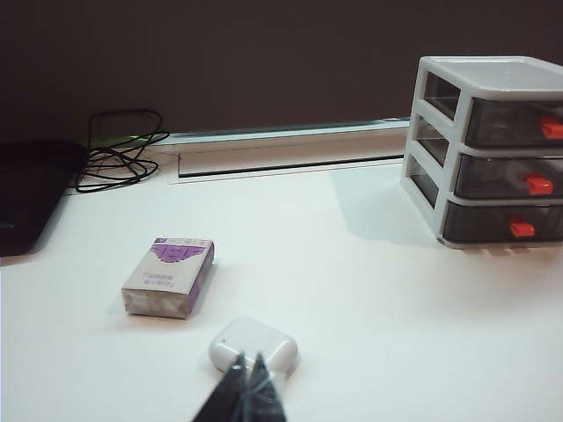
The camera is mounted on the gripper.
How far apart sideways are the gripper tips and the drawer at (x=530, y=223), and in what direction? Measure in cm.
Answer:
right 24.4
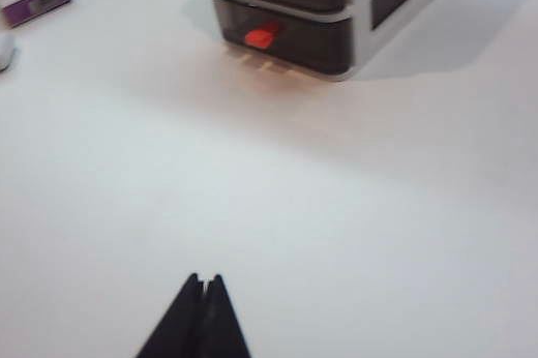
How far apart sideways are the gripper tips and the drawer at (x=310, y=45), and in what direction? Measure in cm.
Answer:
right 4.6
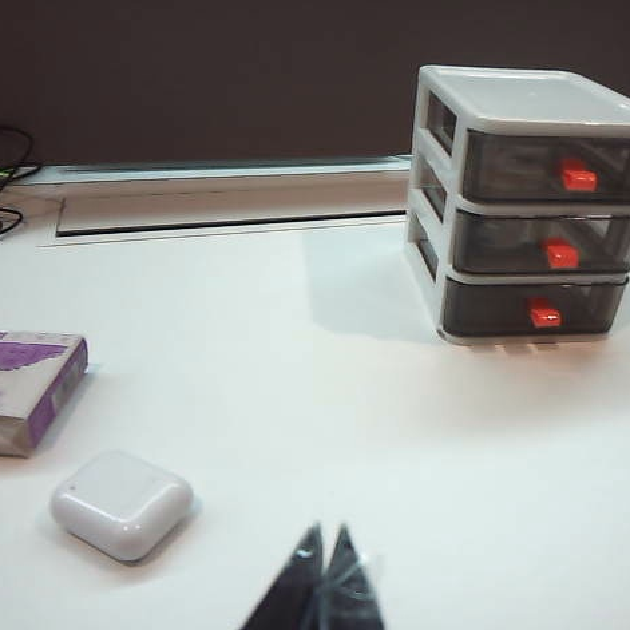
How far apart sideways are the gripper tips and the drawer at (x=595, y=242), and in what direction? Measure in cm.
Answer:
right 14.1
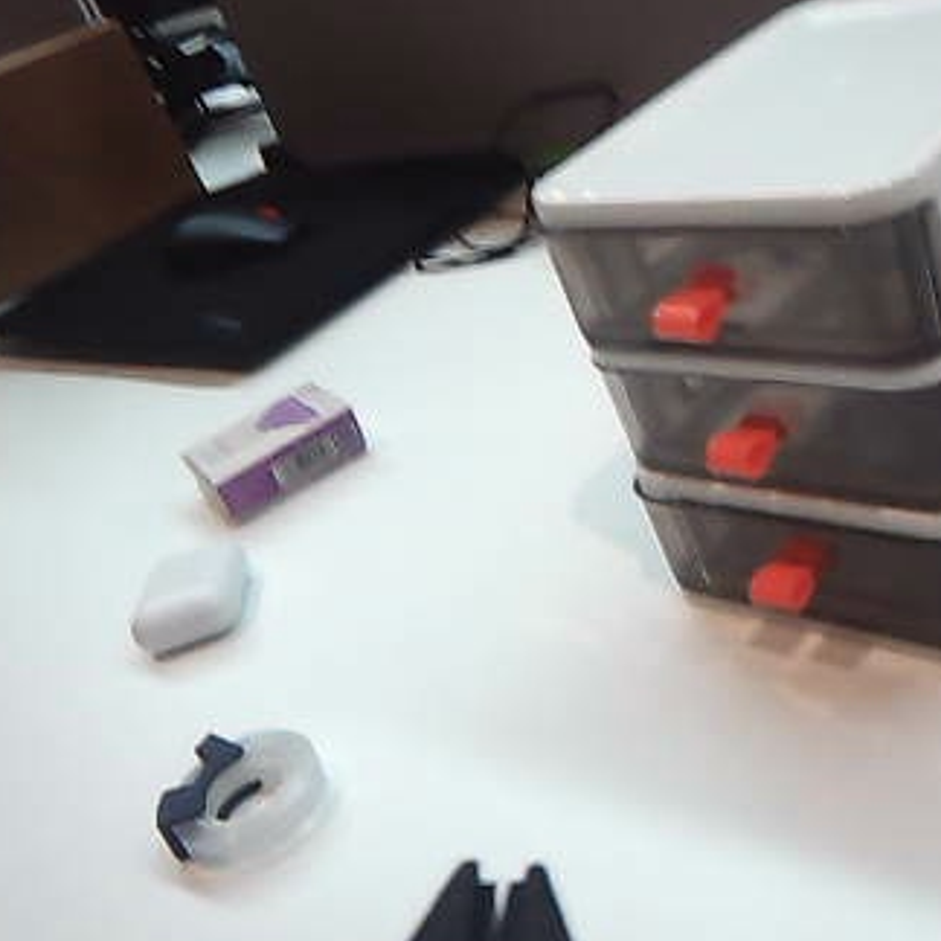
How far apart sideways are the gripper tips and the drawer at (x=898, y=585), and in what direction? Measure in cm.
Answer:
right 8.3
